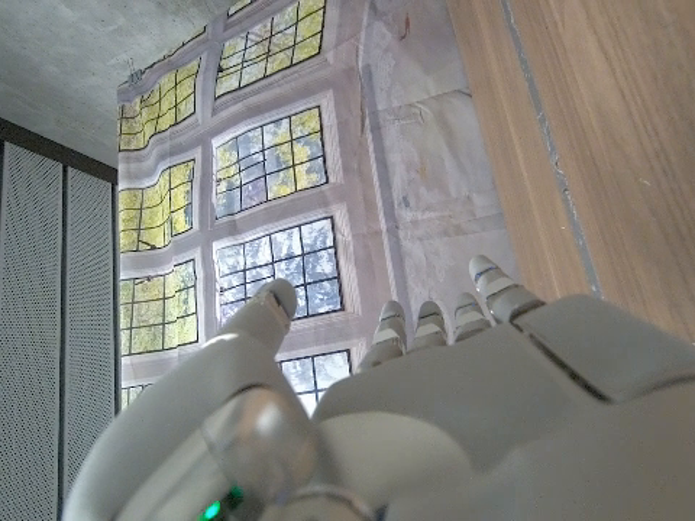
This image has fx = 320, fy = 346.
Pick the farther one: point column 20, row 240 or point column 67, row 165. Answer in a sentence.
Comparing point column 20, row 240 with point column 67, row 165, the object at greater depth is point column 67, row 165.
Pick the farther one: point column 13, row 342 or point column 674, row 67. Answer in a sentence.
Comparing point column 13, row 342 with point column 674, row 67, the object at greater depth is point column 13, row 342.
Pick the farther one: point column 55, row 332 or point column 653, row 306. Answer in a sentence.
Comparing point column 55, row 332 with point column 653, row 306, the object at greater depth is point column 55, row 332.
depth from camera for point column 196, row 104
Answer in a sentence.
Point column 196, row 104 has a depth from the camera of 84 centimetres.
